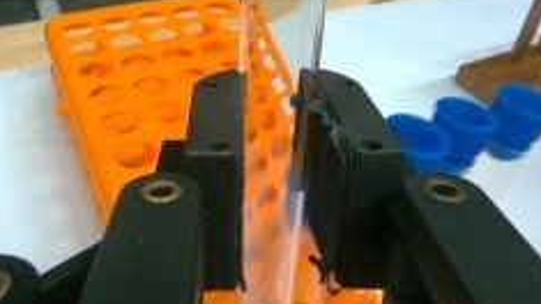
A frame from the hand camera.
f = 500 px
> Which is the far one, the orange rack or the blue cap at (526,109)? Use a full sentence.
Measured from the camera, the farther of the orange rack and the blue cap at (526,109) is the orange rack.
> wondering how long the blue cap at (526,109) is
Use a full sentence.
The actual length of the blue cap at (526,109) is close to 2.2 cm.
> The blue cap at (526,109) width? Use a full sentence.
The width across the blue cap at (526,109) works out to 1.5 cm.
